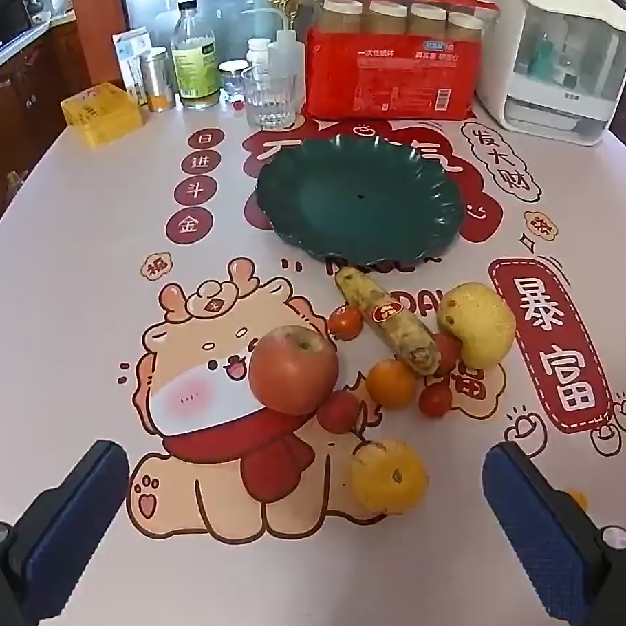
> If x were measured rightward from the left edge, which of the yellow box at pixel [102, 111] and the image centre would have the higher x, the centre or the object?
the centre
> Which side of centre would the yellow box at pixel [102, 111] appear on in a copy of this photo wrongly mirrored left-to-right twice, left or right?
left
